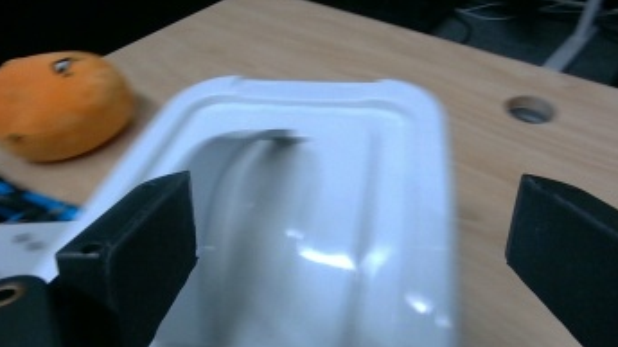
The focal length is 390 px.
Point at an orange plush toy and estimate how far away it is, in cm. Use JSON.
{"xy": [54, 106], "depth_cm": 38.9}
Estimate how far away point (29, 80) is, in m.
0.401
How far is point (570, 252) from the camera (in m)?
0.077
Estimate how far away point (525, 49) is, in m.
1.664
